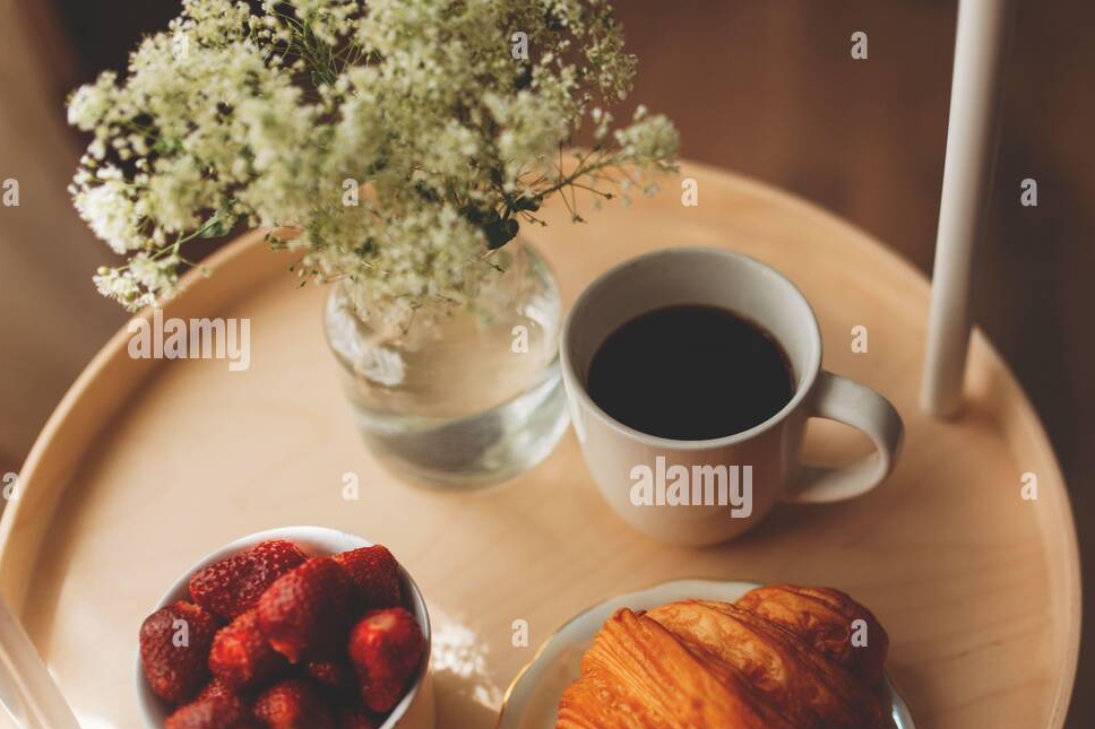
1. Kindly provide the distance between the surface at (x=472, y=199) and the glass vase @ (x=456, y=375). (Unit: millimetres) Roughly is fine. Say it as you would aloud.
ninety-nine millimetres
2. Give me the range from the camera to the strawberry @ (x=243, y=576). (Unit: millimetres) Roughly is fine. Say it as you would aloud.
five hundred eighty-seven millimetres
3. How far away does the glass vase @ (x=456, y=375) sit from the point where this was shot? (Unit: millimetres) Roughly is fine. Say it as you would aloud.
six hundred seventy-one millimetres
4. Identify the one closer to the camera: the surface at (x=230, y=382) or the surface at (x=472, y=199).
the surface at (x=472, y=199)
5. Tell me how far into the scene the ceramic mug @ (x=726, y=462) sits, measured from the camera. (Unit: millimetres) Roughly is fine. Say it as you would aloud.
six hundred thirty millimetres
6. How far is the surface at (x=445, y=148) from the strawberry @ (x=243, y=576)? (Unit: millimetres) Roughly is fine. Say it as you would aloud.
one hundred fifty-two millimetres
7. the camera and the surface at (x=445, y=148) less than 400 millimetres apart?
no
